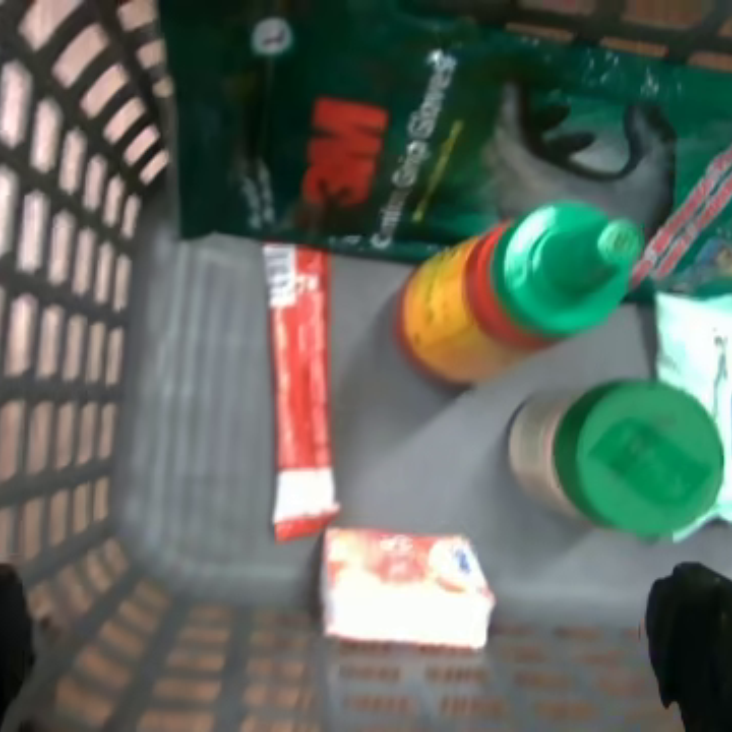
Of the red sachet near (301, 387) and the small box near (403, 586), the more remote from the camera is the red sachet.
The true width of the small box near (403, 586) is 8 cm.
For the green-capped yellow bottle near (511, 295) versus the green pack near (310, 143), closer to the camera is the green-capped yellow bottle.
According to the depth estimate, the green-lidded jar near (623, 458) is 27 cm from the camera.
